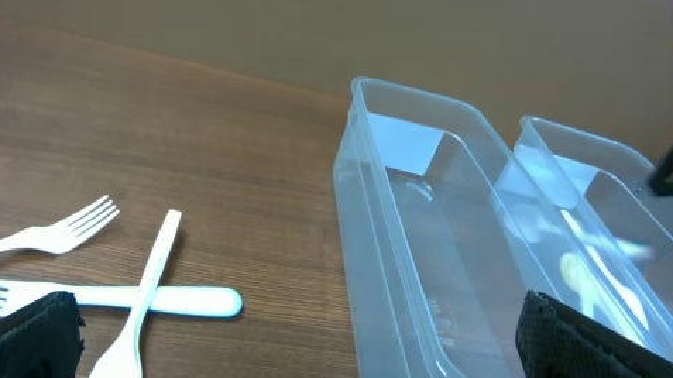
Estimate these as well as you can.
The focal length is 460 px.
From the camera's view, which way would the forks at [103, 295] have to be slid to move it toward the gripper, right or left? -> Right.
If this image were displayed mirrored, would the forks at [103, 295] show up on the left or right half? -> Right.
